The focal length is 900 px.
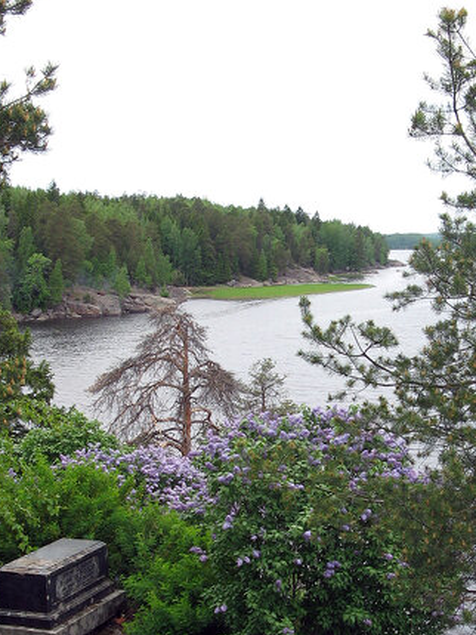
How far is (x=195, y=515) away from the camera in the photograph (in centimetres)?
905

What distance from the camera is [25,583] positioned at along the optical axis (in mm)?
8215

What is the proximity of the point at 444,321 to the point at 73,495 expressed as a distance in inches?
217

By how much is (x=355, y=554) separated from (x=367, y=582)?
0.28 metres

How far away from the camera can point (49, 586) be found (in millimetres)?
8157

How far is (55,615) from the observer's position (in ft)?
26.8

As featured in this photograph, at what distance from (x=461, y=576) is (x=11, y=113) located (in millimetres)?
3992

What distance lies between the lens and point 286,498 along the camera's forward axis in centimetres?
772

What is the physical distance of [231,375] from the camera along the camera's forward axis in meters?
16.7

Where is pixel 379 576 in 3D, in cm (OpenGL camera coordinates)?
(122, -224, -754)

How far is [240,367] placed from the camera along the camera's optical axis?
35.6m

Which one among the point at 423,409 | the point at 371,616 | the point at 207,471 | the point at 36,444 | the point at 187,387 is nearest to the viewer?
the point at 423,409

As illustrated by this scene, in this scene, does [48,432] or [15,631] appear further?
[48,432]

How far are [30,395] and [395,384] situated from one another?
569cm

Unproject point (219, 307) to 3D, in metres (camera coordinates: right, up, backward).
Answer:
(-1.38, 0.73, -69.75)

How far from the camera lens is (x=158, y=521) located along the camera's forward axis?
9240 millimetres

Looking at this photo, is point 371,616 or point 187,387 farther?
point 187,387

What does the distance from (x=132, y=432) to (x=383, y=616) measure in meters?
10.3

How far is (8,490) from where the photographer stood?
31.4 feet

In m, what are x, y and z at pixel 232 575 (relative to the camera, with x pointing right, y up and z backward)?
(-0.05, -2.33, -7.98)

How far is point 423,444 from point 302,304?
135 cm

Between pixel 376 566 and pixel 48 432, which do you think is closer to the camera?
pixel 376 566

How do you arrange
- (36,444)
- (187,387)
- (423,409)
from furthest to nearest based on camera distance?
(187,387), (36,444), (423,409)
